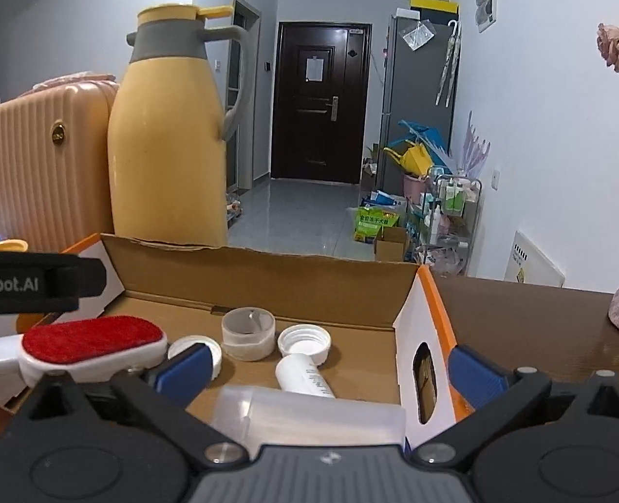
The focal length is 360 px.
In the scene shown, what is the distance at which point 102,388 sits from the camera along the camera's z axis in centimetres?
7.7

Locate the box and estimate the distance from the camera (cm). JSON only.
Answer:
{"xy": [263, 280], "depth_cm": 32.6}

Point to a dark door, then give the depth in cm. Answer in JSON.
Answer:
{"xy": [319, 105], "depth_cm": 427.5}

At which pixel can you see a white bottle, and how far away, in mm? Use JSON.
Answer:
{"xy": [304, 375], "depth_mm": 225}

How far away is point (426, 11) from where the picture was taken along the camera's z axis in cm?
236.6

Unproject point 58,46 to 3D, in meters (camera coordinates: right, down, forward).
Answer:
(-2.362, -1.907, 2.352)

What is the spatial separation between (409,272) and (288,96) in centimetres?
448.6

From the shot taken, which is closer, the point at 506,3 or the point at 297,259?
the point at 297,259

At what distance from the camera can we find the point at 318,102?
13.990 ft

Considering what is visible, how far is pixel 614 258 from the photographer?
0.631 metres

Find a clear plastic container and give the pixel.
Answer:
(311, 419)

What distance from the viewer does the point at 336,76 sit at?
13.495 ft

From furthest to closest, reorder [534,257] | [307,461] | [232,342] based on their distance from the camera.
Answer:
[534,257] > [232,342] > [307,461]

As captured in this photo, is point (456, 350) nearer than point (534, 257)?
Yes

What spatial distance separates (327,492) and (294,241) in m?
2.721

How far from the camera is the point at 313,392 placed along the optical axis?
0.686ft

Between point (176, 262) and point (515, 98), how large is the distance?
156.6 cm

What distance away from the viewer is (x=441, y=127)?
2587 mm

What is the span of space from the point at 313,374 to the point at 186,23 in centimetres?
35.7

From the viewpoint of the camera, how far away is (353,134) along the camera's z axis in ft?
14.180

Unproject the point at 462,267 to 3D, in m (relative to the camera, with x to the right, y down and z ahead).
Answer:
(0.856, 0.084, 1.904)
